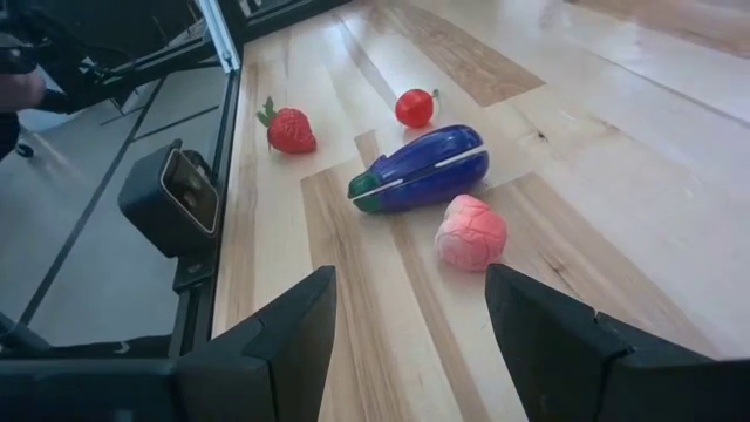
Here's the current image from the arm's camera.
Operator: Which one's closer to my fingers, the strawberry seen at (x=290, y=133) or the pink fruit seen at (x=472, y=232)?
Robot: The pink fruit
